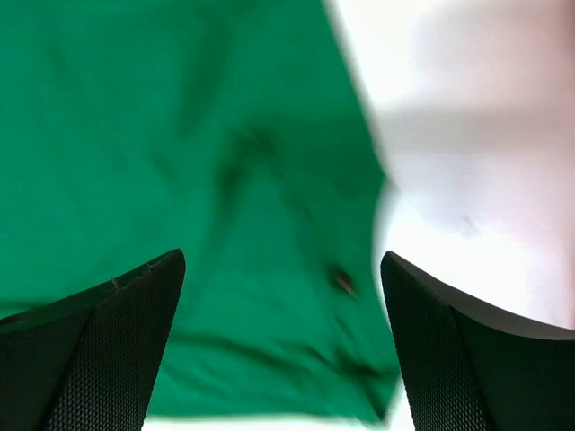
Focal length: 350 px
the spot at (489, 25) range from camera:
18.0 centimetres.
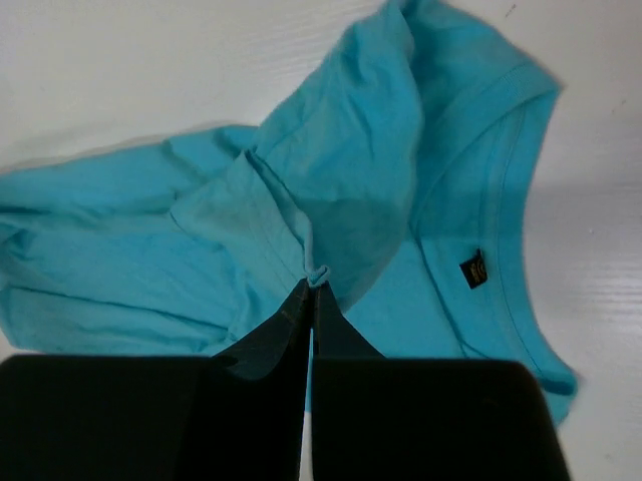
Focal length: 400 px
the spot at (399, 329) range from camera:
27.0 centimetres.
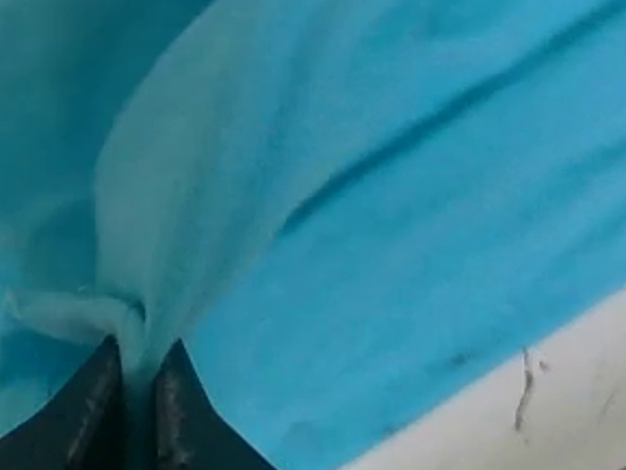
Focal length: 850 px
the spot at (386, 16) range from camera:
19.8 centimetres.
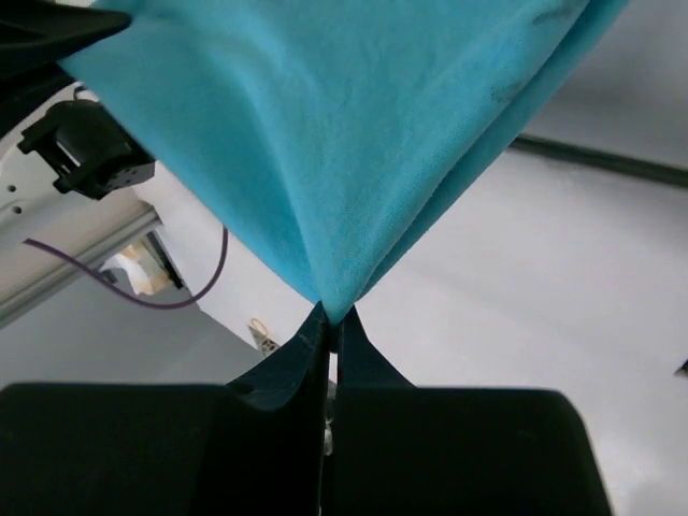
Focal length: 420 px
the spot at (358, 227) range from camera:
13.1 centimetres.
